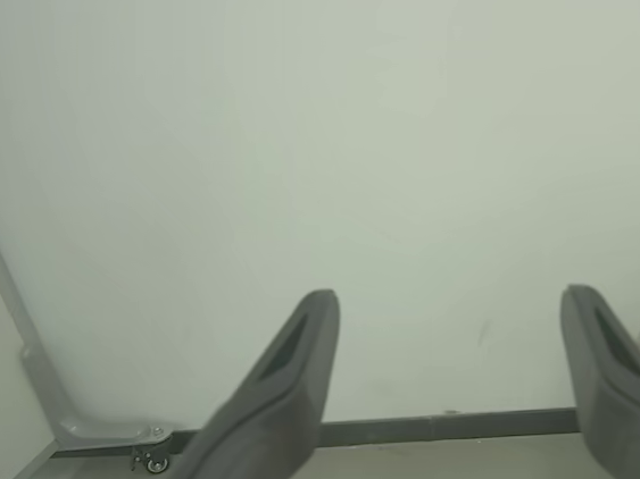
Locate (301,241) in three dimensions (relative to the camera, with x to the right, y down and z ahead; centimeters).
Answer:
(-2.4, 0.3, 86.2)

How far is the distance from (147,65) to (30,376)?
1.855ft

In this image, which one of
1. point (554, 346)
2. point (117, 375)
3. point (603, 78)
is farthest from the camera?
point (117, 375)

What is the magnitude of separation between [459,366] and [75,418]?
0.70 m

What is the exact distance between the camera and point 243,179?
0.86 m

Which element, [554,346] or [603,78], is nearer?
[603,78]

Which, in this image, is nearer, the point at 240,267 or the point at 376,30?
the point at 376,30

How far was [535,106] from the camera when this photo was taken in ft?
2.30

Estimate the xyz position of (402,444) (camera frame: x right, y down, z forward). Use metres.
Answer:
(0.140, 0.350, 0.917)

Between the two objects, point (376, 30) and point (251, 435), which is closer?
point (251, 435)

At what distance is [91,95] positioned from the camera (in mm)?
888

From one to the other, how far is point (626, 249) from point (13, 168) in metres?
0.92

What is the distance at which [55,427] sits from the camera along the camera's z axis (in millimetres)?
1029

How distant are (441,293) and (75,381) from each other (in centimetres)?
69.1

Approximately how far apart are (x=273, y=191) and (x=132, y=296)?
318 mm

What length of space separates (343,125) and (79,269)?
0.51 meters

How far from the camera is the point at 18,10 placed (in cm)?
87.9

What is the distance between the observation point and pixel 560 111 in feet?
2.27

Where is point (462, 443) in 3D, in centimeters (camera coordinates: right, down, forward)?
(23.5, 33.9, 87.7)

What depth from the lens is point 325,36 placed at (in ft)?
2.49

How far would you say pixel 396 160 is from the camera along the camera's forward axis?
78.0 centimetres

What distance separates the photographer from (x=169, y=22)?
816 millimetres

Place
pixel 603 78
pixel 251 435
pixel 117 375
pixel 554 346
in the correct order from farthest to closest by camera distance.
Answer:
1. pixel 117 375
2. pixel 554 346
3. pixel 603 78
4. pixel 251 435
